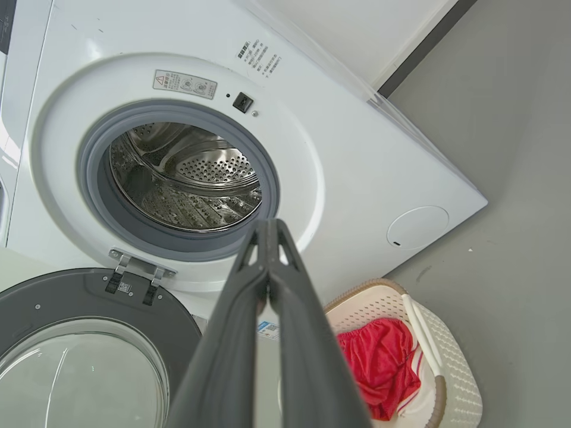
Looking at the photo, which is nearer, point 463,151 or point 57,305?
point 57,305

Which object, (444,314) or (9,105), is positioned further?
(444,314)

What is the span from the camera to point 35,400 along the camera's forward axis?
16.71 inches

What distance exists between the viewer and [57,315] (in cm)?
47.3

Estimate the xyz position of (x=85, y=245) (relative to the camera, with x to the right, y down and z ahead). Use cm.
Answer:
(-40.0, 6.3, 55.3)

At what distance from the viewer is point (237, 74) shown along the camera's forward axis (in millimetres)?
375

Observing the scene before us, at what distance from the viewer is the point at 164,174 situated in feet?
2.97

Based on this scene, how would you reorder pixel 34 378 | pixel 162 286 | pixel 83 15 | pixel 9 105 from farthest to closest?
pixel 162 286
pixel 34 378
pixel 9 105
pixel 83 15

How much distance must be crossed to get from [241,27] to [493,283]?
555mm

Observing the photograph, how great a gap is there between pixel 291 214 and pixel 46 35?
1.411 feet

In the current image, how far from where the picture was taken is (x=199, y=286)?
0.66 meters

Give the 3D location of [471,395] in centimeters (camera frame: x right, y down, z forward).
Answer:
(25.6, 25.1, 41.5)

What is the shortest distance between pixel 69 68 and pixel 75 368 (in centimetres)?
47.3

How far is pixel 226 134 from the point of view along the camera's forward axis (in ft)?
1.42

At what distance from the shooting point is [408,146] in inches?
17.89

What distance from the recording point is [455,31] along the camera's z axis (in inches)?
33.82

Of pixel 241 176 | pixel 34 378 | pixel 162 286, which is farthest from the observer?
pixel 241 176

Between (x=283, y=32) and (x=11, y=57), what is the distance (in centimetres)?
34.6

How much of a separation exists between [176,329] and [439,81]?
0.92 metres

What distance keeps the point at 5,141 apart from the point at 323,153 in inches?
18.91

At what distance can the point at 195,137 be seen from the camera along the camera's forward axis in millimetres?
831

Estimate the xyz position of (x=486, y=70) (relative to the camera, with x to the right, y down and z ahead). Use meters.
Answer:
(0.477, -0.342, 0.714)

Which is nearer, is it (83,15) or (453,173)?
(83,15)
